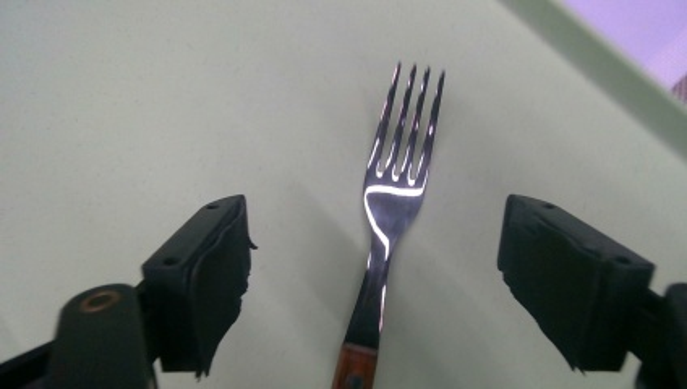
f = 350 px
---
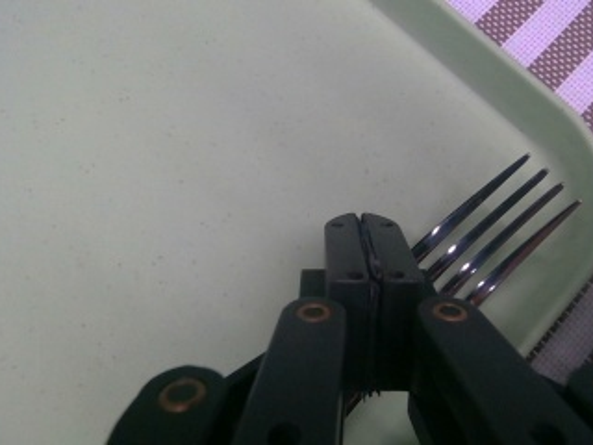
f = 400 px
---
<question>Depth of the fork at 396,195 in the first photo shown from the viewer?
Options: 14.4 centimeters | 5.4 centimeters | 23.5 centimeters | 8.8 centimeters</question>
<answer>14.4 centimeters</answer>
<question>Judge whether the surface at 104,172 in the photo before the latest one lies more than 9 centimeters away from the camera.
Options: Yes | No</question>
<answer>Yes</answer>
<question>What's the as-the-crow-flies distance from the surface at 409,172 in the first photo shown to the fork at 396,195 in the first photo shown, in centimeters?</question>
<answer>1.1 centimeters</answer>
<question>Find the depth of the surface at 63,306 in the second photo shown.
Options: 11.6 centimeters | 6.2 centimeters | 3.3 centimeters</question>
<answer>11.6 centimeters</answer>
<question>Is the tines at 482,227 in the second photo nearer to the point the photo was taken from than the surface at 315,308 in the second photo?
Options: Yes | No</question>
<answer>No</answer>
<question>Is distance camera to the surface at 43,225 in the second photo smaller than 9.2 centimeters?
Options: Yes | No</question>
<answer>No</answer>
